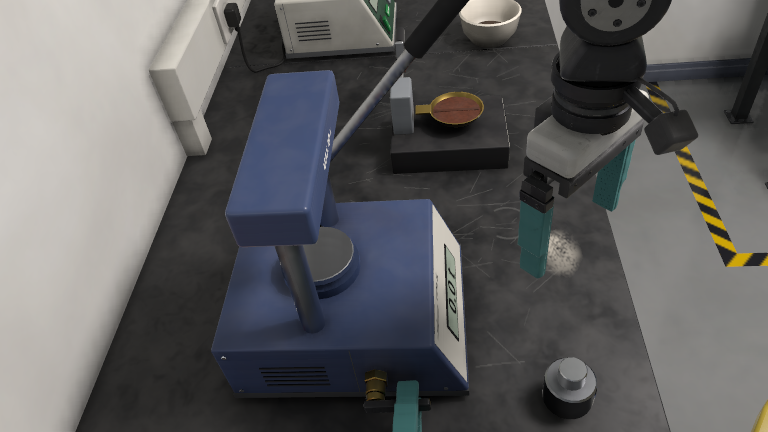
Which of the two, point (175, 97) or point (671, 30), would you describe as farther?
point (671, 30)

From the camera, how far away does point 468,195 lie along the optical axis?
40.25 inches

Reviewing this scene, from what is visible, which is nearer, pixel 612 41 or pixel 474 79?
pixel 612 41

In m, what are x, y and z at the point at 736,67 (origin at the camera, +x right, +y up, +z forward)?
(1.391, 0.586, 2.425)

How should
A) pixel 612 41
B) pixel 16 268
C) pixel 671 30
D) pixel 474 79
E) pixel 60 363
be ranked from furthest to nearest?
pixel 671 30 > pixel 474 79 > pixel 60 363 > pixel 16 268 > pixel 612 41

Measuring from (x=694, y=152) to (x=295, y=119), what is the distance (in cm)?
194.7

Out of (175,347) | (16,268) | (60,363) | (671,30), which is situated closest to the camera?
(16,268)

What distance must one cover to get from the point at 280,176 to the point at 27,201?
354 millimetres

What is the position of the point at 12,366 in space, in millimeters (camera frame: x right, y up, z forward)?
(-417, -169, 691)

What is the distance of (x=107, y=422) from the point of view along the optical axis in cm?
80.0

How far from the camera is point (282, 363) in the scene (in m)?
0.730

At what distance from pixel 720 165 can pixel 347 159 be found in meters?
1.585

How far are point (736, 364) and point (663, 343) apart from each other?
179mm

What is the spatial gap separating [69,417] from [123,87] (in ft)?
1.600

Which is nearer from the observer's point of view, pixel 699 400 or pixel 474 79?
pixel 474 79

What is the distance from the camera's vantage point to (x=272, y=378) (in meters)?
0.757

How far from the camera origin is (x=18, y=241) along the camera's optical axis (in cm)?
70.9

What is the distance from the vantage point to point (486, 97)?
1123 mm

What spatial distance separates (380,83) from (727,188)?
1716 mm

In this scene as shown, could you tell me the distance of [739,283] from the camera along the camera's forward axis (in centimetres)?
177.9

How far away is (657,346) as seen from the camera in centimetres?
166.6

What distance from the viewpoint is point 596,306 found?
846 mm

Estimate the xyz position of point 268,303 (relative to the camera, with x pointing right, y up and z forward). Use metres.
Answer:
(-0.142, -0.108, 0.757)
